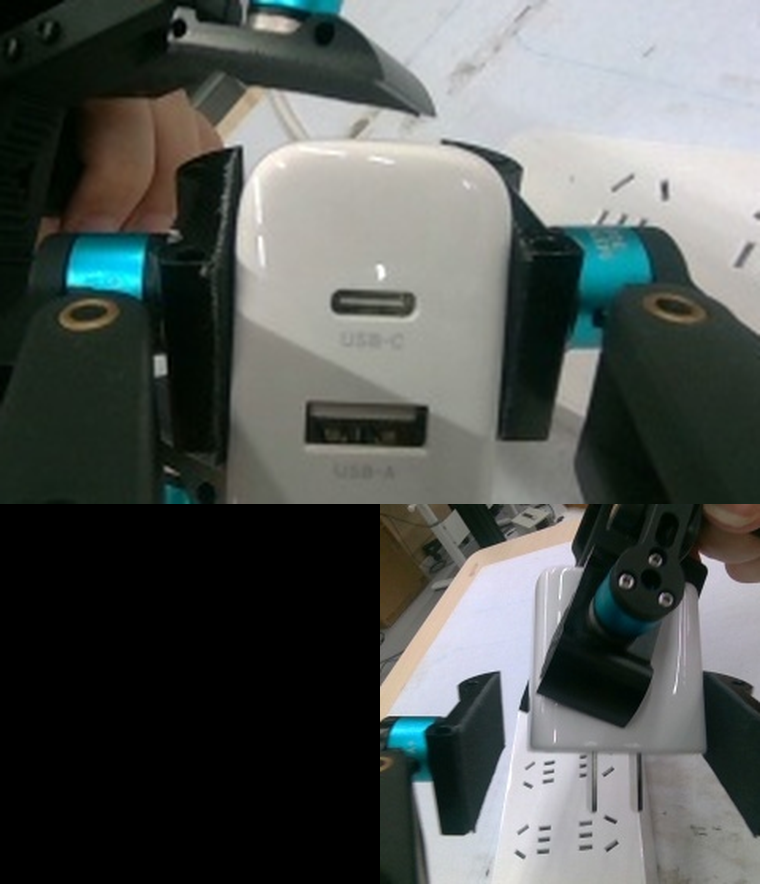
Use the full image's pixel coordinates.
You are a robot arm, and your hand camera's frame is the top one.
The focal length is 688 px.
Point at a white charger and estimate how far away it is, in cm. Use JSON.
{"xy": [360, 370], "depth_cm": 8.7}
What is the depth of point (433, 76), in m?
0.369
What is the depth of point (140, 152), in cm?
16.6
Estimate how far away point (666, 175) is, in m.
0.199
